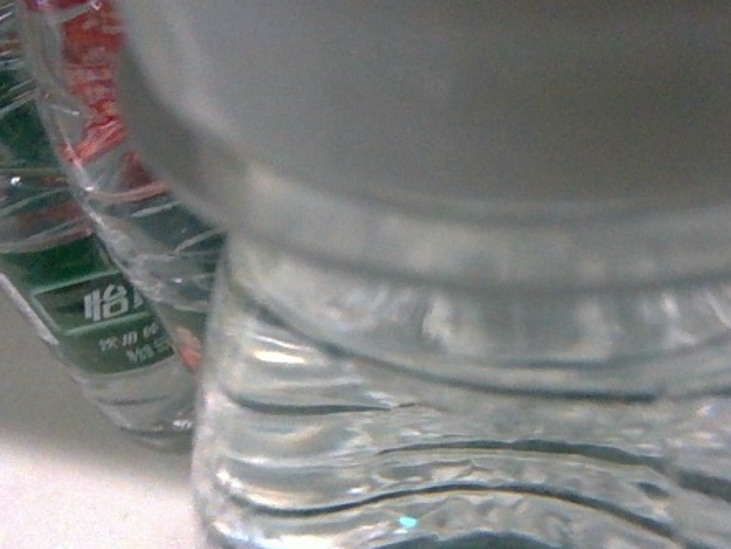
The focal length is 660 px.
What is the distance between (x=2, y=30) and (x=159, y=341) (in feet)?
0.315

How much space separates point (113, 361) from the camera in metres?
0.212

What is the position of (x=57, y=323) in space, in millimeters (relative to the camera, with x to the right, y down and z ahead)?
(-89, 14, 199)

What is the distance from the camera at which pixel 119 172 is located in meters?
0.134

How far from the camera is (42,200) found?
0.171 metres

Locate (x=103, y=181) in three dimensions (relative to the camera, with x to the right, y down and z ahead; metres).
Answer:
(-0.052, -0.019, 0.136)

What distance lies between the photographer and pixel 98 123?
0.421ft

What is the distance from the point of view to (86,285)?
0.621 ft

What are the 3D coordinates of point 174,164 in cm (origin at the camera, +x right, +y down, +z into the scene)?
(-4.4, -2.6, 15.9)

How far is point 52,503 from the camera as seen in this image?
25.7 centimetres

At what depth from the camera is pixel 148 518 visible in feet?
0.808

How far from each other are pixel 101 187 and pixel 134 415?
0.127m

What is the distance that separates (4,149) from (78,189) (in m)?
0.034

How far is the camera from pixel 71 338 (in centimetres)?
20.4

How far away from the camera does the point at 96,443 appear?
0.273m
